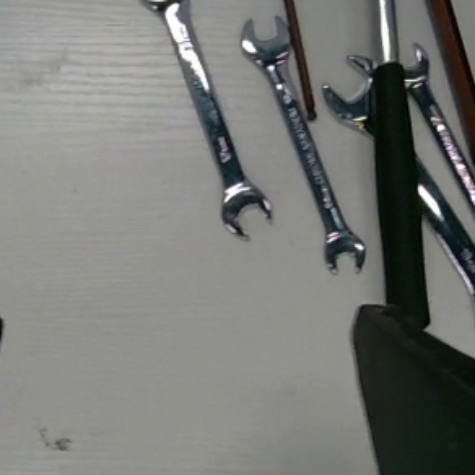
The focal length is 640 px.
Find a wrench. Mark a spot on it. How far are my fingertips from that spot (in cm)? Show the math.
Where the fingertips would meet: at (173, 317), depth ≈ 14.9 cm
Wrench: at (270, 54), depth ≈ 31.5 cm
Ahead = object depth - fingertip depth = 31.5 - 14.9 = 16.6 cm
Right of the fingertips ≈ 4.2 cm
Down from the fingertips ≈ -11.1 cm
Total distance = √(ahead² + right² + down²) = √(16.6² + 4.2² + (-11.1)²) = 20.4 cm
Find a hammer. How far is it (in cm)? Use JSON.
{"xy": [407, 254], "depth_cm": 30.0}
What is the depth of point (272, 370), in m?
0.321
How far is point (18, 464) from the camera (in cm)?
32.5
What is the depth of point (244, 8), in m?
0.317
